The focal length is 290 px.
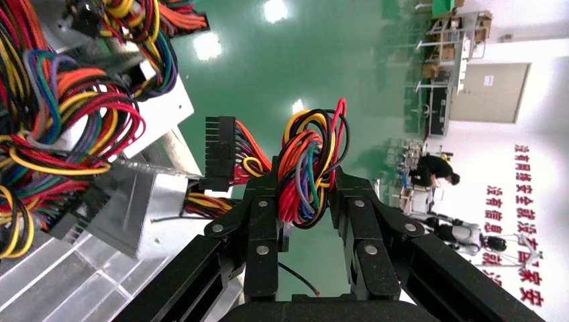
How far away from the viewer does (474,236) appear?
13.186ft

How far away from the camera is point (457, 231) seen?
407.8cm
